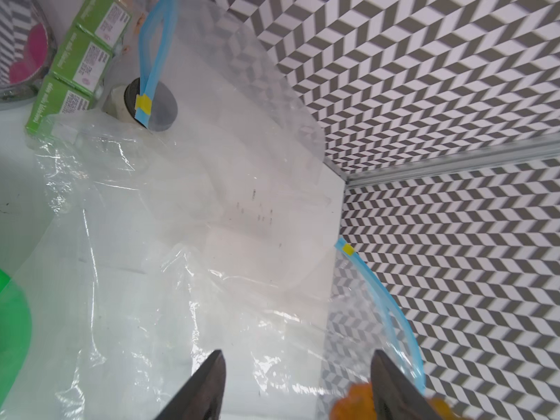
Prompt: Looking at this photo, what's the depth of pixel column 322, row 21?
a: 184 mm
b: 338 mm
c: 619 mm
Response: b

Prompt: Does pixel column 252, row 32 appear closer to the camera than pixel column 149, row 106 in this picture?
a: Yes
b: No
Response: b

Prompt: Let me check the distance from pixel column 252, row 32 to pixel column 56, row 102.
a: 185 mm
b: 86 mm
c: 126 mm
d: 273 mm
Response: d

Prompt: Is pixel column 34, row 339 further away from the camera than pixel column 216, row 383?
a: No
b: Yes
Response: b

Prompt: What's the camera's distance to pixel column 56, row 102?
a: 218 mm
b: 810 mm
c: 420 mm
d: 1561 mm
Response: a

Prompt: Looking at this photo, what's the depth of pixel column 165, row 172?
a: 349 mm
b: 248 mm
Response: a

